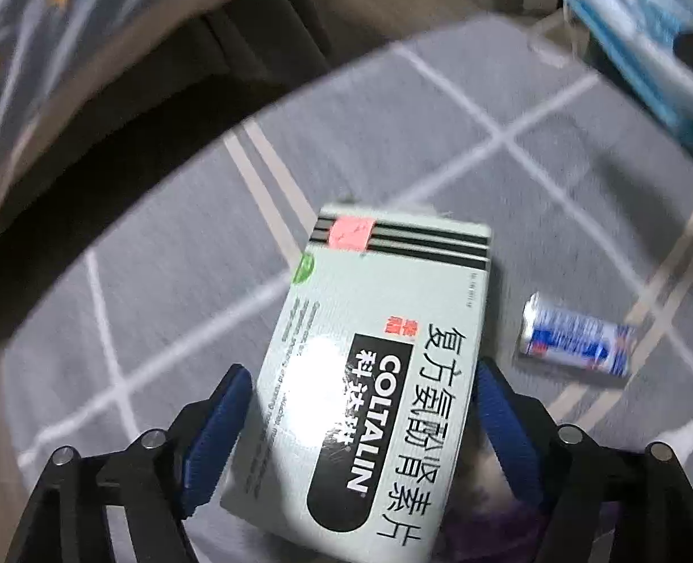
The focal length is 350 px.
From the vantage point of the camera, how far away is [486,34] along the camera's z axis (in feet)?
0.675

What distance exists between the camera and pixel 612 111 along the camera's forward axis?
6.50 inches

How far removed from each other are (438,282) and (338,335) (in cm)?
3.9

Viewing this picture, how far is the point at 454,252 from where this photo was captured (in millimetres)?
122

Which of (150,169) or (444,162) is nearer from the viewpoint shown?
(444,162)

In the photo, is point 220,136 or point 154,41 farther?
point 220,136

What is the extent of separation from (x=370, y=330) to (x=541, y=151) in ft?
0.465

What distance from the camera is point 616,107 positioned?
6.52 inches

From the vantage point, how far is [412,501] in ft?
0.289

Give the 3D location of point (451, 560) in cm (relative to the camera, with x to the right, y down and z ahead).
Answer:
(4.0, 11.2, 10.2)

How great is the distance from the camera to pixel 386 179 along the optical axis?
6.68 inches

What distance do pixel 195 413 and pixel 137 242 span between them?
13.6 cm

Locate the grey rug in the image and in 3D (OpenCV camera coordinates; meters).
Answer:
(561, 184), at (0.113, -0.051, 0.154)

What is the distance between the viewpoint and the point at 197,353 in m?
0.151

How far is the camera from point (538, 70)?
0.185 m

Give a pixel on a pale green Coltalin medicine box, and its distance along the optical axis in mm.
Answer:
(379,372), 108 mm

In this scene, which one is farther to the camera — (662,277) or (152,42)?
(152,42)

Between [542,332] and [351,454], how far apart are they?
3.46 inches

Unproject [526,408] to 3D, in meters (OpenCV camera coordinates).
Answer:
(0.049, 0.035, 0.082)
